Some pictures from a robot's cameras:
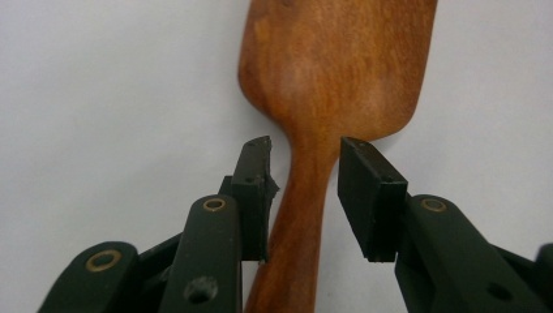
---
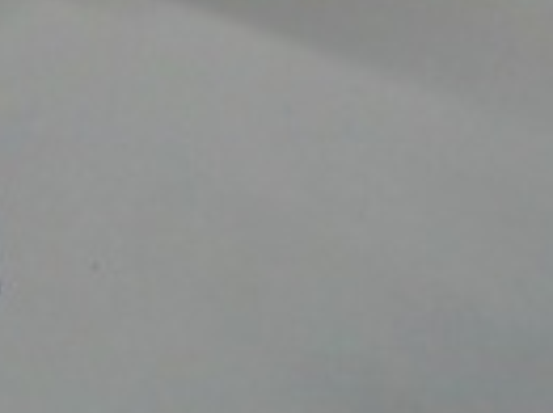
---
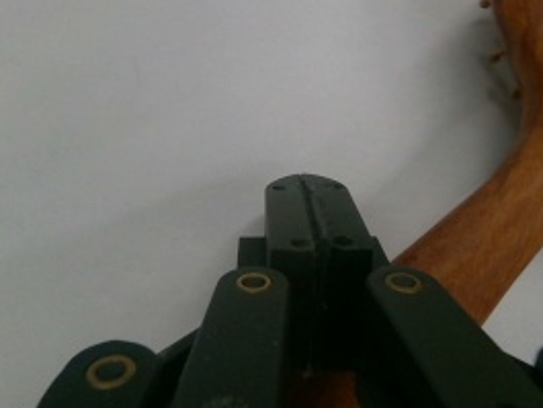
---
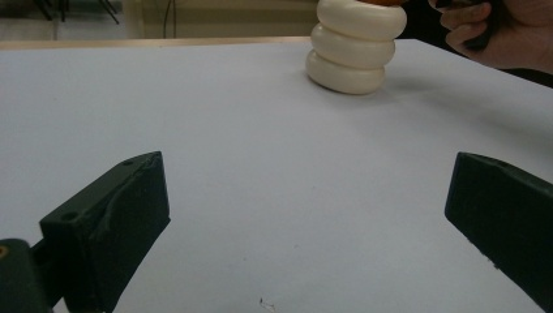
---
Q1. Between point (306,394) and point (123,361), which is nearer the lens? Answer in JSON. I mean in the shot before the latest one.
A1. {"answer": "point (123,361)"}

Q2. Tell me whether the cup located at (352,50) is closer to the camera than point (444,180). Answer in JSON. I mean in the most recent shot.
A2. {"answer": false}

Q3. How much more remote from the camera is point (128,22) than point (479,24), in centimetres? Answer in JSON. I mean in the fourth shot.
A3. {"answer_cm": 127.7}

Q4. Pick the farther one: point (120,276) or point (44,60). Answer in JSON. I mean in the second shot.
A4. {"answer": "point (44,60)"}

